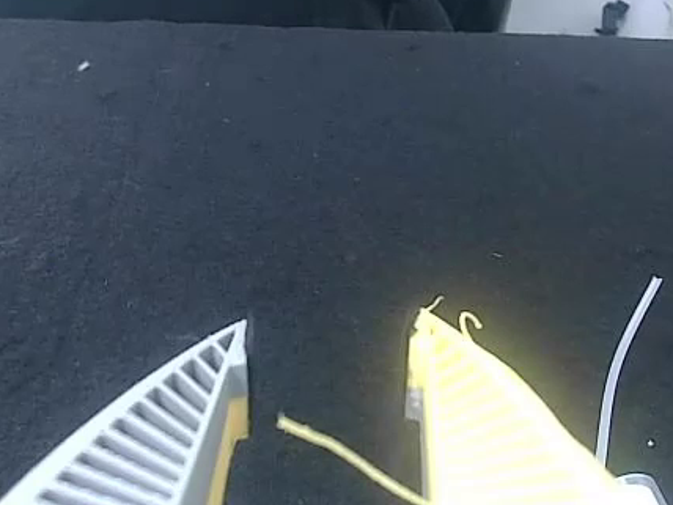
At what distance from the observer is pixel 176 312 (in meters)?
0.293

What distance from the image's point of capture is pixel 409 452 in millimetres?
249

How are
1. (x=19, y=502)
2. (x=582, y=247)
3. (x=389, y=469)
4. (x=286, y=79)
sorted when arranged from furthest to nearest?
(x=286, y=79), (x=582, y=247), (x=389, y=469), (x=19, y=502)

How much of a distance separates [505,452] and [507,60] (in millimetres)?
401

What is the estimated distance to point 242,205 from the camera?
1.131 feet

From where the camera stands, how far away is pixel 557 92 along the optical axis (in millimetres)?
430

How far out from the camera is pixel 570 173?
0.369m

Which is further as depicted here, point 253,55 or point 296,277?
point 253,55

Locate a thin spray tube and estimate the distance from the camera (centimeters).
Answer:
[615, 367], 27.7 centimeters

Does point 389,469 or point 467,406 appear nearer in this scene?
point 467,406

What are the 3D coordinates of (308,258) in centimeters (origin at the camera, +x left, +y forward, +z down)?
(1.2, 31.8, 0.3)

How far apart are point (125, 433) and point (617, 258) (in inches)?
10.74

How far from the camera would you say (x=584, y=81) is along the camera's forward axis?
1.444 ft

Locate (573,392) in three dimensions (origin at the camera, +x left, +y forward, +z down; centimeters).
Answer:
(-8.7, 26.9, 5.1)

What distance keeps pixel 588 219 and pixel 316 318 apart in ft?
0.473

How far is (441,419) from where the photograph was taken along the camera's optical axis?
10.4cm

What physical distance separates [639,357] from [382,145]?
0.556ft

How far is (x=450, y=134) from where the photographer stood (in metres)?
0.394
